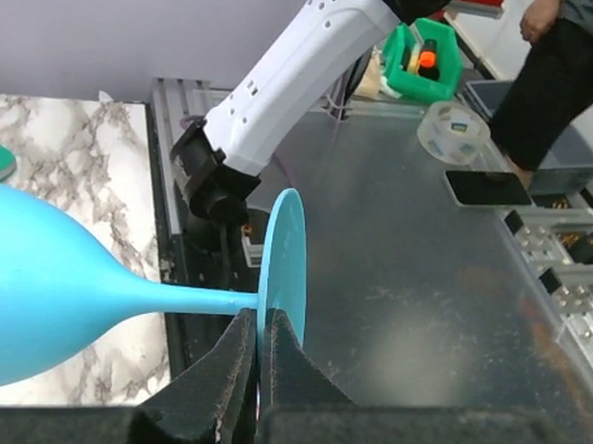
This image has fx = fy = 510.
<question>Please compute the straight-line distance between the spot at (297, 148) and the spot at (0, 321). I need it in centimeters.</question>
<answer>64.6 cm</answer>
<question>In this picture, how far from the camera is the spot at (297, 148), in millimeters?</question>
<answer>775 mm</answer>
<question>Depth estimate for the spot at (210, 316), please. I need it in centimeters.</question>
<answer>54.2 cm</answer>
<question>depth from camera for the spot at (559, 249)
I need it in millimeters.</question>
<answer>786 mm</answer>
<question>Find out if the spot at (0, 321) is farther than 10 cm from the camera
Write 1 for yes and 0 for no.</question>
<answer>1</answer>
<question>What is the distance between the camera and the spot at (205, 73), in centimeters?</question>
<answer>80.7 cm</answer>
